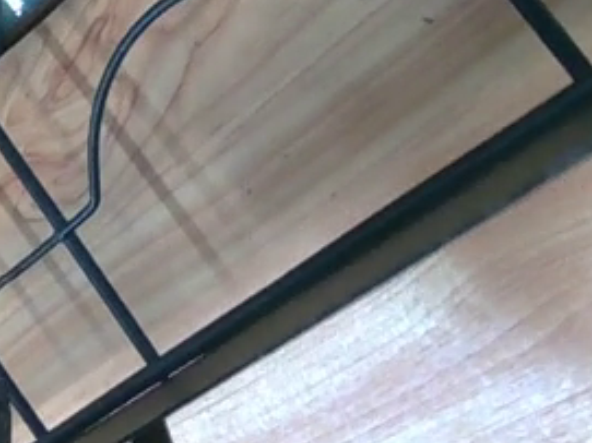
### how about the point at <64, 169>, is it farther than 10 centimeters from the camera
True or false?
true

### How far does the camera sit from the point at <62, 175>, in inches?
About 8.1 inches.

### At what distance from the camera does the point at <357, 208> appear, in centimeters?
Maybe 18.2 centimeters.

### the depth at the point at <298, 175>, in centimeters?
It's about 18.5 centimeters away.

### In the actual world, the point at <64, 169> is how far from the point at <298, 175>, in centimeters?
5.5 centimeters or so.

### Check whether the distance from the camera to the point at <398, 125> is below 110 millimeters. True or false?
false

